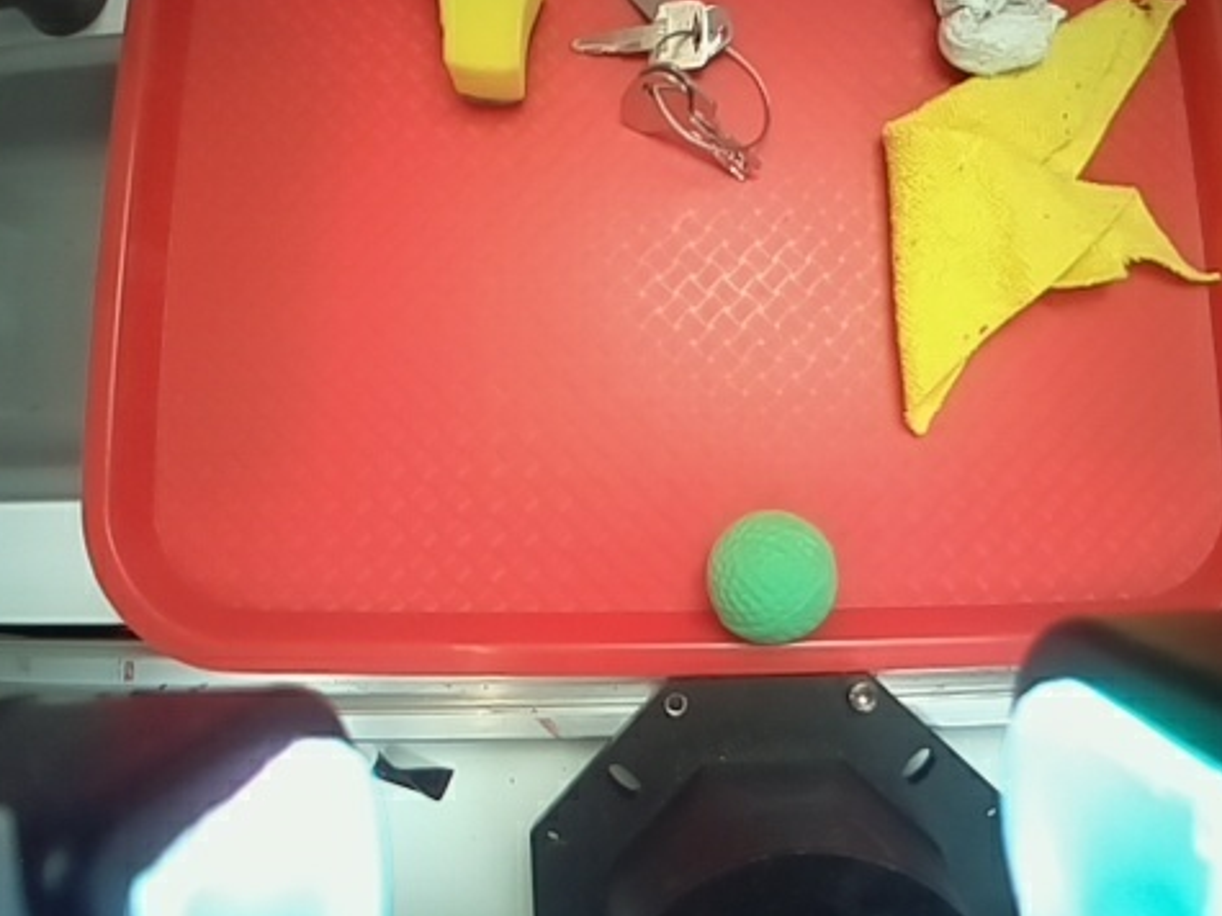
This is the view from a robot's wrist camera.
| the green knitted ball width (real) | 1.6 inches. |
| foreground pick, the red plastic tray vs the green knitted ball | The green knitted ball. |
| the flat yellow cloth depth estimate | 11.3 inches. |
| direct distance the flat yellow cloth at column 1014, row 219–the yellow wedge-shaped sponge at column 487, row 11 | 7.6 inches. |
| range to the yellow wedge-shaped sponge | 11.3 inches. |
